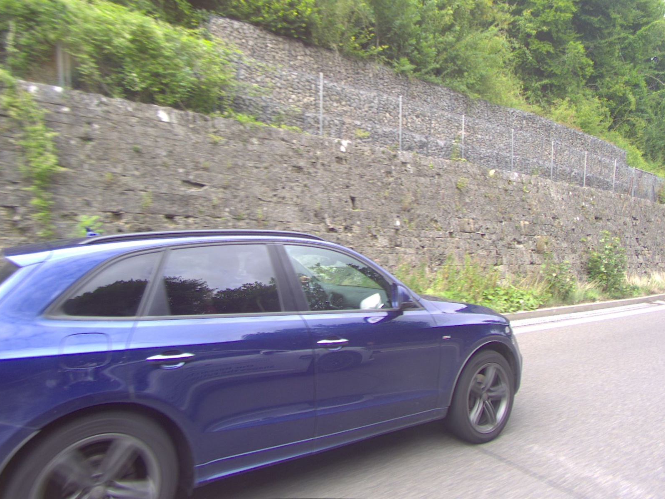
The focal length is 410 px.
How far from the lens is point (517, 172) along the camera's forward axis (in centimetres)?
1317

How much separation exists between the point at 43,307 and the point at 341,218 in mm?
6902

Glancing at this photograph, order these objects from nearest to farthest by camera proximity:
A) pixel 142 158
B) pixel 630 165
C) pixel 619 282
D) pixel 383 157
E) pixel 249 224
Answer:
pixel 142 158
pixel 249 224
pixel 383 157
pixel 619 282
pixel 630 165

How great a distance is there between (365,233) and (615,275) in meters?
9.89

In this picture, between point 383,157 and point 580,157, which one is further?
point 580,157

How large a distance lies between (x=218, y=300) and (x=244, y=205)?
5531mm

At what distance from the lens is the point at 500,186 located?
40.8 ft

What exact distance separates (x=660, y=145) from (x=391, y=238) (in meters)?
29.9

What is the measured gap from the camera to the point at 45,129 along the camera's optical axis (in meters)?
6.01

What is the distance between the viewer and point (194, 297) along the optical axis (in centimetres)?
213

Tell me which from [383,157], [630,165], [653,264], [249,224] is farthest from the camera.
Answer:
[630,165]

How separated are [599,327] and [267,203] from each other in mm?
7071

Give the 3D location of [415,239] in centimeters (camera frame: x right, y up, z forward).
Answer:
(194, 24, 977)

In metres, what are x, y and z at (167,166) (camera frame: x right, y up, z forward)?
(-2.82, 1.36, 6.91)

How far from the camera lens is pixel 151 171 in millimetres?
6735

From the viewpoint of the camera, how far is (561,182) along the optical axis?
1481 cm

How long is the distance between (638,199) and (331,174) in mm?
17128

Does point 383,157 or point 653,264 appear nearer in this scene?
point 383,157

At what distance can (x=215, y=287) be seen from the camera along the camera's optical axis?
7.78ft

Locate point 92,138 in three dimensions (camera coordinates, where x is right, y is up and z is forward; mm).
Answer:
(-3799, 1695, 6353)

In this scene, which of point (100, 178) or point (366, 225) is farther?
point (366, 225)

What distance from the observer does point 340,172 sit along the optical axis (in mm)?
9006

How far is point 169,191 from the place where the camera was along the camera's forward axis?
6.80m
